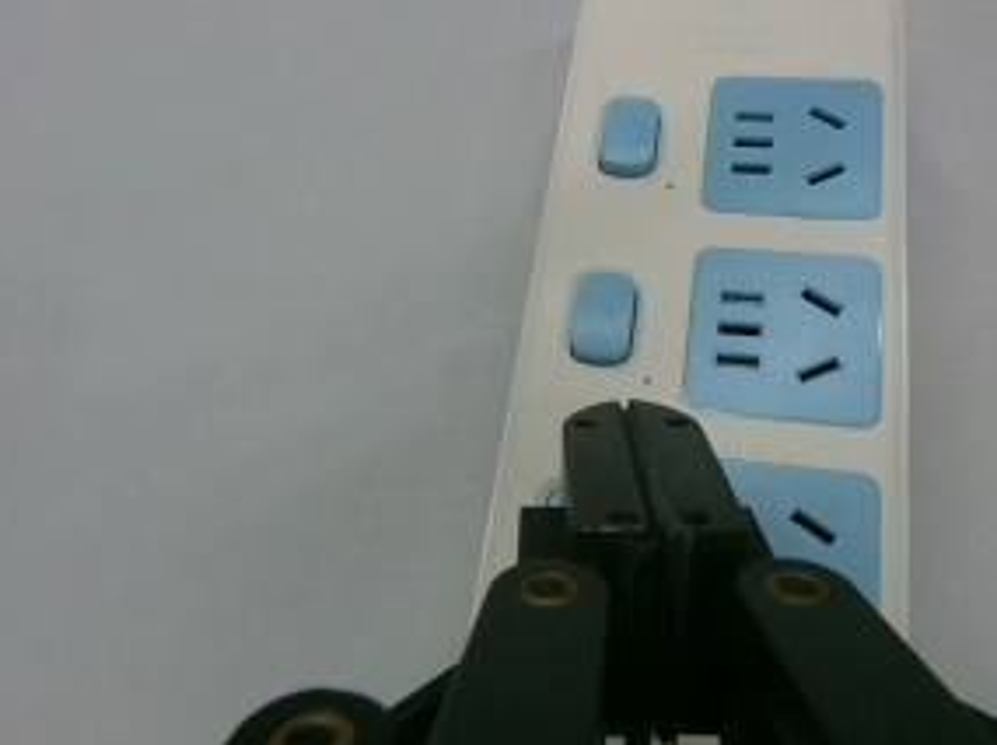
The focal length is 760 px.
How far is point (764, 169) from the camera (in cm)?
15.1
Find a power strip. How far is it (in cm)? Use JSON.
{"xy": [715, 299], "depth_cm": 14.1}
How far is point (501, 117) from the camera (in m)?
0.200
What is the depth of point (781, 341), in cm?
13.7
